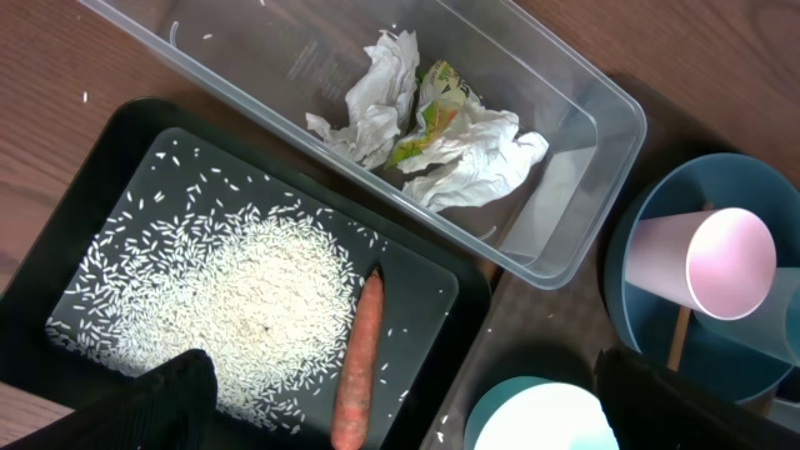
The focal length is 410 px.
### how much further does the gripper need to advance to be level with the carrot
133 millimeters

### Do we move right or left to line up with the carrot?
Left

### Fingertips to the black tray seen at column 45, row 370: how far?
283 millimeters

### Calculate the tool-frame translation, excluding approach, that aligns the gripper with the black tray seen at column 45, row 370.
Left: 226 millimeters / down: 123 millimeters

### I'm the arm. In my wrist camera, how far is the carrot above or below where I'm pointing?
Down: 159 millimeters

